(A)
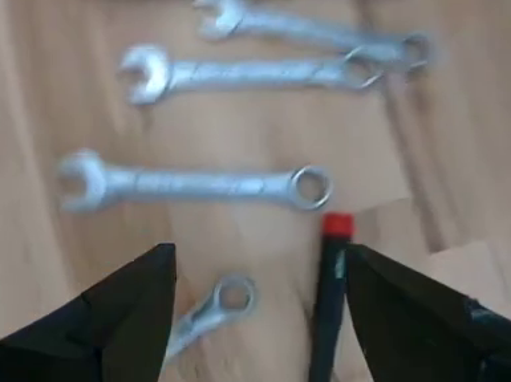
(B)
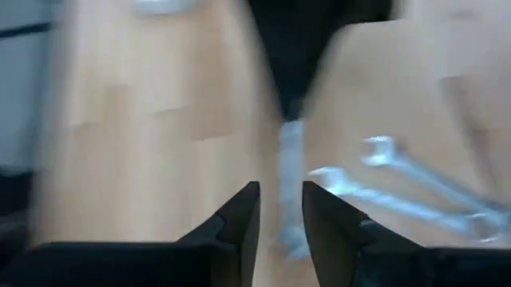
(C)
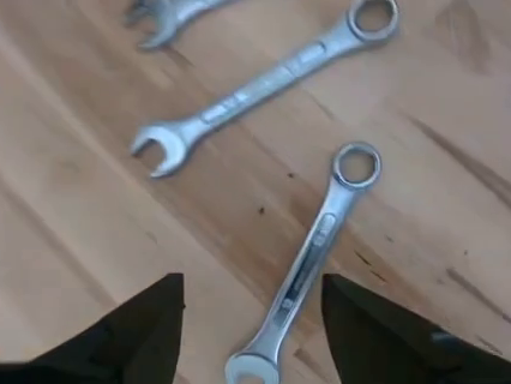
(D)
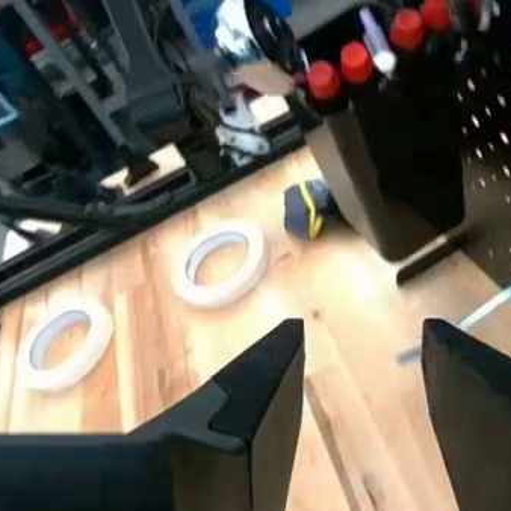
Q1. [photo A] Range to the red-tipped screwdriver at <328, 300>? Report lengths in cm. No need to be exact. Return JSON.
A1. {"result_cm": 20}

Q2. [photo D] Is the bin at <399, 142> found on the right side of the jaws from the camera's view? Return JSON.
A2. {"result": true}

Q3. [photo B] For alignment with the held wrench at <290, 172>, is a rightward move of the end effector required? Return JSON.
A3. {"result": true}

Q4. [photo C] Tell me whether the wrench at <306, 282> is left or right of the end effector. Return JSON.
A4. {"result": "right"}

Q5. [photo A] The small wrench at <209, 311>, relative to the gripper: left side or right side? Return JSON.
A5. {"result": "left"}

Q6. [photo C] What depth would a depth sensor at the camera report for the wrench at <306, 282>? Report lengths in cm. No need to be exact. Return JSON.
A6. {"result_cm": 17}

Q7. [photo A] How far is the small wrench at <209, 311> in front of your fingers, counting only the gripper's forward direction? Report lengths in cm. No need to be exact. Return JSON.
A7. {"result_cm": 7}

